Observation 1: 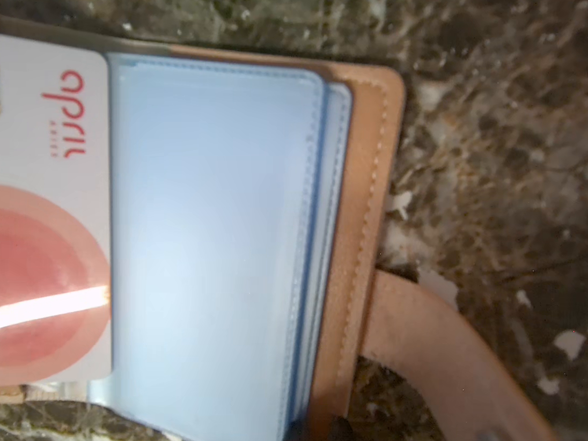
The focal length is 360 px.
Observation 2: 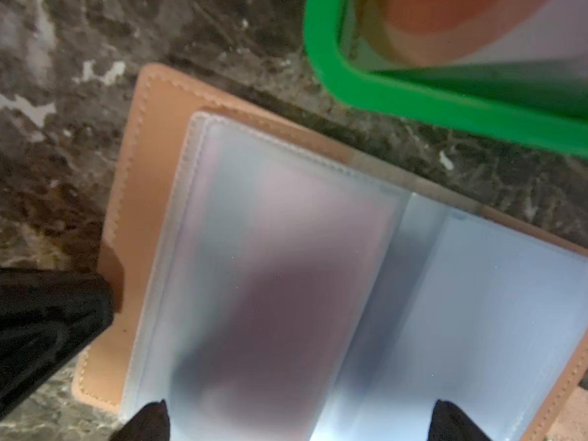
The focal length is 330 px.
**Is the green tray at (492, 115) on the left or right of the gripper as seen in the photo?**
right

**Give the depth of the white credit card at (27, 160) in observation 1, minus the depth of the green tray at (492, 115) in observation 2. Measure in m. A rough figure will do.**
0.03 metres

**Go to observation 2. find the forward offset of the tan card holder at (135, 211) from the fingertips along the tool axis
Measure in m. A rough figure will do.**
0.03 metres

